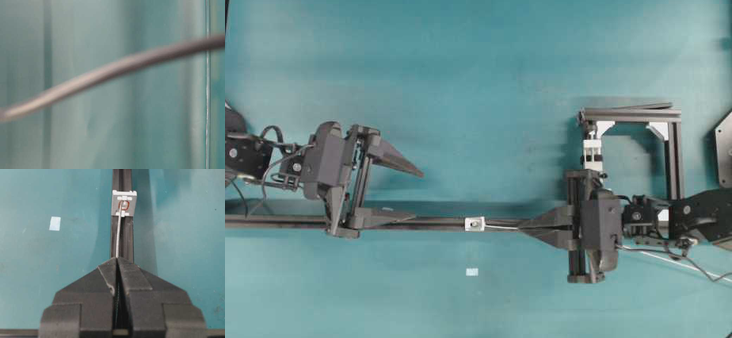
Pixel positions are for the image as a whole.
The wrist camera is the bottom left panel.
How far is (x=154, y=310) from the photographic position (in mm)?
75

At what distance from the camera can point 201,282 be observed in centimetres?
22.0

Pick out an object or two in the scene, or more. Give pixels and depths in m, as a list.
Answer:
- small flat pale-blue tape square (54, 223): 0.248 m
- teal table (53, 267): 0.223 m
- tiny silver-white square metal fitting (124, 203): 0.193 m

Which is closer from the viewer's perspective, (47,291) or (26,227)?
(47,291)

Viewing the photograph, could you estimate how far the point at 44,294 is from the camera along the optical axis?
0.210 metres

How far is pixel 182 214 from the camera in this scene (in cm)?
26.0

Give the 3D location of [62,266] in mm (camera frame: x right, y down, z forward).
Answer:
(-47, 9, 224)

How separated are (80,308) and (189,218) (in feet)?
0.711

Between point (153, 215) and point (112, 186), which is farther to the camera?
point (153, 215)

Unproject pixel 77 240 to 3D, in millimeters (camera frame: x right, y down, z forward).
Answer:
(-35, -17, 239)

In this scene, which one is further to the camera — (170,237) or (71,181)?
(71,181)

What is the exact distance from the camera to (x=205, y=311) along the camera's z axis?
0.207 meters

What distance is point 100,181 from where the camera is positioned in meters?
0.281

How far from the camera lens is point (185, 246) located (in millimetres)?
239

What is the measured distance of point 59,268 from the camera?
0.730ft

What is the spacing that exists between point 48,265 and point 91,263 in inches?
1.69

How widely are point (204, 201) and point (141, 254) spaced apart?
109 mm

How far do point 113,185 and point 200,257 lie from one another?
0.114 metres
